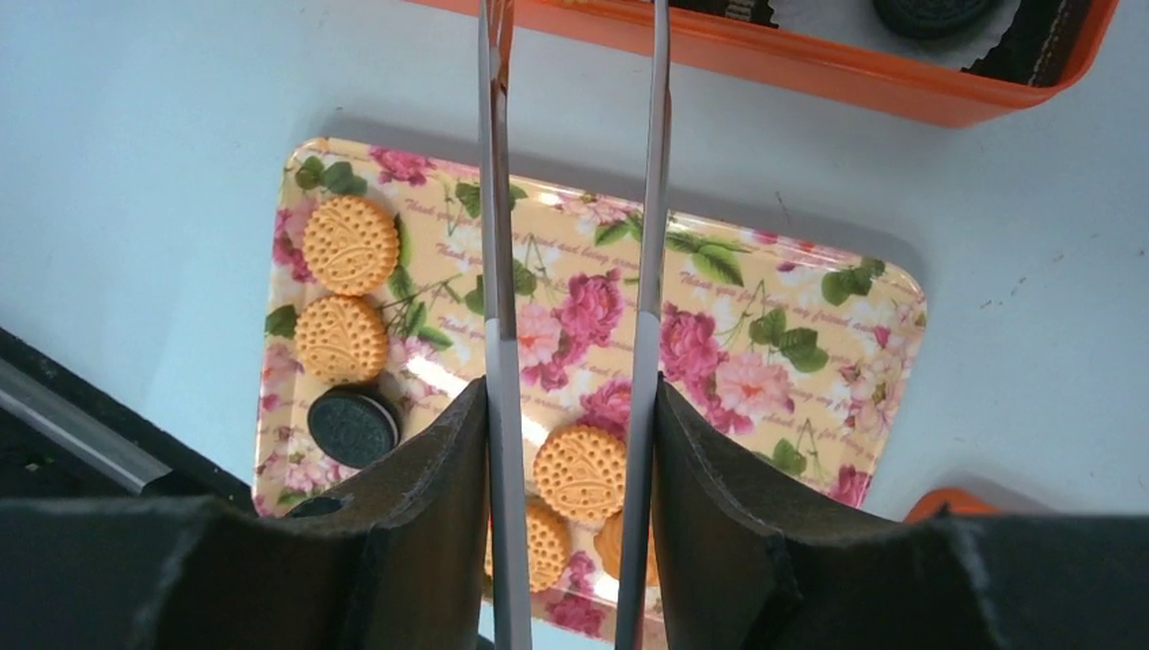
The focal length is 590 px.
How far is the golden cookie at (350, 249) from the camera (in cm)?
28.0
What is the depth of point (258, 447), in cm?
30.8
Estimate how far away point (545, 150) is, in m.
0.268
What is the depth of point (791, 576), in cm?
4.8
